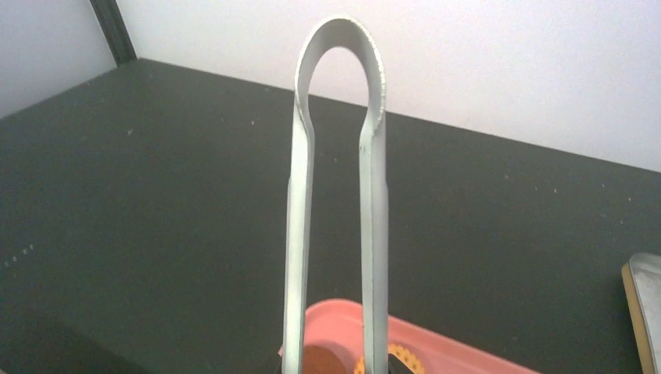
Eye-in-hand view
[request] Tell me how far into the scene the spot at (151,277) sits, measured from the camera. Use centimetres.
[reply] About 27.4 cm.
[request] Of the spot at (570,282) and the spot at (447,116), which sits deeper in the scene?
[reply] The spot at (447,116).
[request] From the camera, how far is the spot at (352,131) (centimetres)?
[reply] About 43.9 cm.
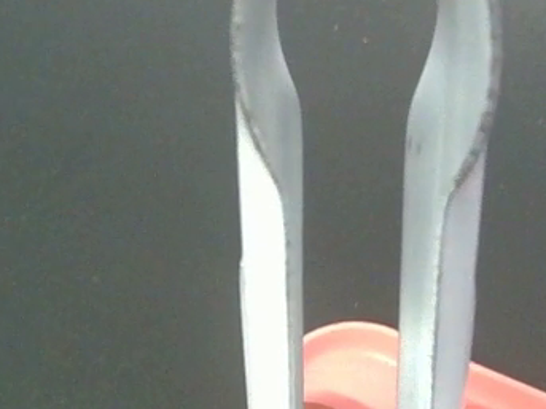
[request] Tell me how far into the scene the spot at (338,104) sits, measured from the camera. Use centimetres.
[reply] About 35.5 cm.
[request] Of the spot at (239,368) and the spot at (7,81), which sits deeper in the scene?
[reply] The spot at (7,81).
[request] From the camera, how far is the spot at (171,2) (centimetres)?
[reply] About 41.4 cm.
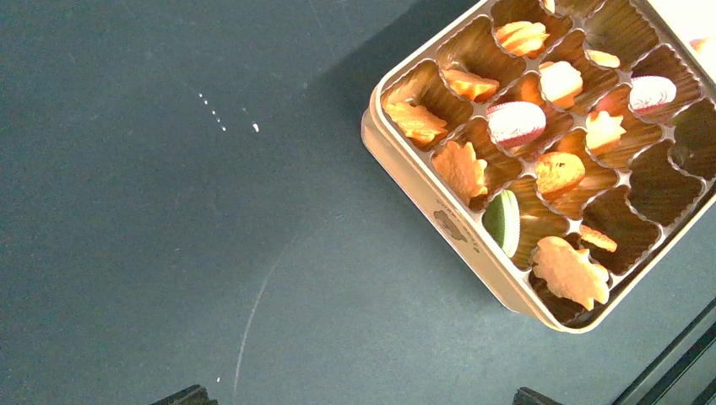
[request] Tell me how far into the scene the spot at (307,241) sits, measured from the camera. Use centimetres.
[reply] About 24.1 cm.
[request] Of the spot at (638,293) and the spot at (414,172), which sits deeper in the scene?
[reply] The spot at (638,293).
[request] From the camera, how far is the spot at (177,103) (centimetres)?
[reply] About 23.7 cm.
